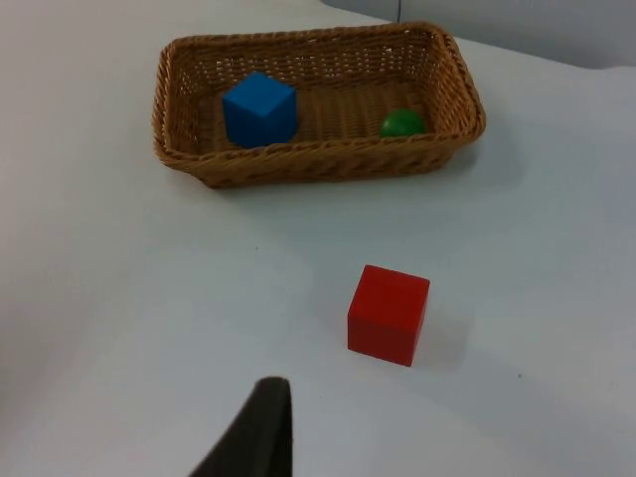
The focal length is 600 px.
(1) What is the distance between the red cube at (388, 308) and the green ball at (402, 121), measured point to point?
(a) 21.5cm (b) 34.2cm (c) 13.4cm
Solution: a
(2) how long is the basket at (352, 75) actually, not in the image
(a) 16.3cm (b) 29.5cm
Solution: b
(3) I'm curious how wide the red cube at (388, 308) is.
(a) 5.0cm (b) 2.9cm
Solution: a
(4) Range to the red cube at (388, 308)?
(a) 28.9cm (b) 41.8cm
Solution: b
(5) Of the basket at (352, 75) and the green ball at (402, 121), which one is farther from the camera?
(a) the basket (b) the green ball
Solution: a
